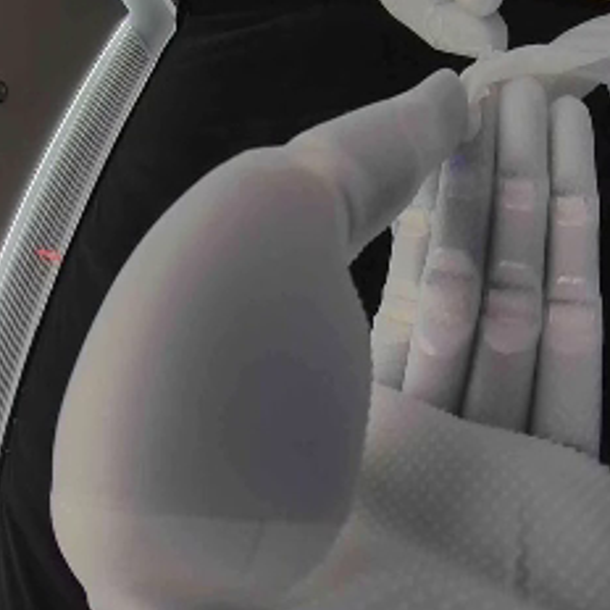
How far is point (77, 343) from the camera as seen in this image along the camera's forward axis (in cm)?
104.7

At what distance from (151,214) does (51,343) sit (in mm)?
545

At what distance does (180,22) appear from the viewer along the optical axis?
1372 mm

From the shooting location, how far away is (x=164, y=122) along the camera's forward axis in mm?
1174

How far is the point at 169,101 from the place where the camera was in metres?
1.202

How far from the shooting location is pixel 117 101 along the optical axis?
126.0 centimetres

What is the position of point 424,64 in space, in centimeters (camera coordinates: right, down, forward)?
(29.5, -46.8, 75.9)

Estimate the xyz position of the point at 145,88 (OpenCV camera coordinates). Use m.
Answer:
(-0.692, -0.709, 1.312)

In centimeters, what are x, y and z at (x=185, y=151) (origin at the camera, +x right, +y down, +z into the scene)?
(-39.2, -38.5, 107.0)

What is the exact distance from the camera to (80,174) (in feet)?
3.941

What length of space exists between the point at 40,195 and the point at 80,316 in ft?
1.322

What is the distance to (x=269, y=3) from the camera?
3.630 feet

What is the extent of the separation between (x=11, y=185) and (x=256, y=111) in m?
0.901

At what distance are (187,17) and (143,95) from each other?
378mm

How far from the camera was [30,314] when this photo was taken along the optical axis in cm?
112.4

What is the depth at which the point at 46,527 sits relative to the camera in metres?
0.931

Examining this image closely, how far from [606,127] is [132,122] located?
1556 millimetres

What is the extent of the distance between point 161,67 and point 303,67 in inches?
29.86
